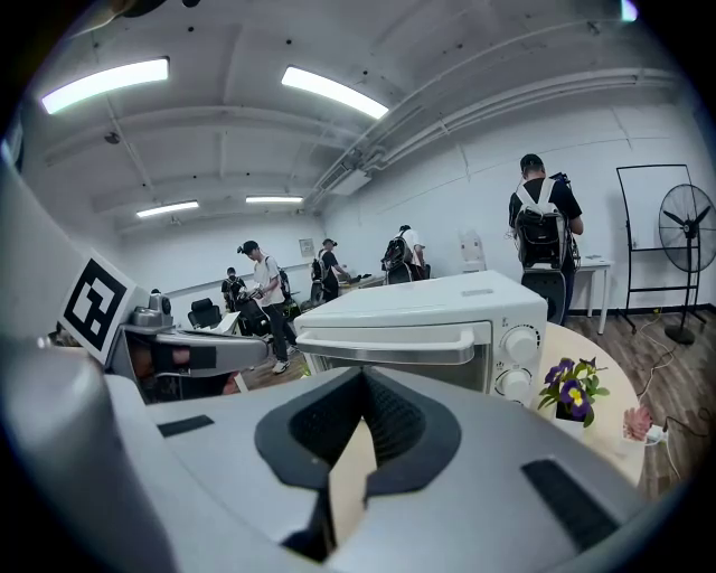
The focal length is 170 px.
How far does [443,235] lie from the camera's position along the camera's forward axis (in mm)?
2543

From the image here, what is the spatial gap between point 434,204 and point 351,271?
8.530 ft

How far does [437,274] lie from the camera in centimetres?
273.4

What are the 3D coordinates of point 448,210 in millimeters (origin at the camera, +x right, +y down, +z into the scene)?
(1359, -1158, 2409)

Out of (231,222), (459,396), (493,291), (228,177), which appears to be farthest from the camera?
(231,222)

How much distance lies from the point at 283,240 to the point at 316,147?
2599 millimetres

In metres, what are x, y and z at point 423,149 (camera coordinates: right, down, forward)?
(1.061, -2.347, 2.406)

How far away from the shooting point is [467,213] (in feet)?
7.215

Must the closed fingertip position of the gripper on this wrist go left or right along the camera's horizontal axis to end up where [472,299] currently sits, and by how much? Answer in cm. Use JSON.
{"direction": "right", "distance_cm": 15.9}

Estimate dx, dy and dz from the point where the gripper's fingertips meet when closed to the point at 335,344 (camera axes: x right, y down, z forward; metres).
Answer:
(-0.033, 0.034, 0.127)

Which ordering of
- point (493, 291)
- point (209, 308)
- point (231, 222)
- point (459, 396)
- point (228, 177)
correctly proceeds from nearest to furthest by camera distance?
point (459, 396) < point (493, 291) < point (209, 308) < point (228, 177) < point (231, 222)

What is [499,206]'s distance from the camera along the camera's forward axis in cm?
183.7

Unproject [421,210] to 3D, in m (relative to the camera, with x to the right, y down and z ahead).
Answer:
(1.027, -1.276, 2.749)

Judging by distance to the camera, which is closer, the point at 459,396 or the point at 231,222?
the point at 459,396

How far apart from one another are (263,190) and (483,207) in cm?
437.3

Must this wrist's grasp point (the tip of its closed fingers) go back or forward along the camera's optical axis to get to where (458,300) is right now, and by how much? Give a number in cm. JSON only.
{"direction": "forward", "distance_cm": 11.5}

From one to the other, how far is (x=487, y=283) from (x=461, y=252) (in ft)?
7.858

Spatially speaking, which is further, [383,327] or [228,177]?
[228,177]

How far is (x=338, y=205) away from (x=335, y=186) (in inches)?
43.92

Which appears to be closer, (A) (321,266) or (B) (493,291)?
(B) (493,291)

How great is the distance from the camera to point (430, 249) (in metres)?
2.764

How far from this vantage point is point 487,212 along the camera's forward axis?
6.511 feet

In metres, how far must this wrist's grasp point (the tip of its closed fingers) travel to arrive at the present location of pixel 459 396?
0.068

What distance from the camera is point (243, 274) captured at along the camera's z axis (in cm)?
374.5

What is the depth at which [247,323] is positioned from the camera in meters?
2.633

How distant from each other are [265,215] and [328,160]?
7.631 feet

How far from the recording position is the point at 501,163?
1.643m
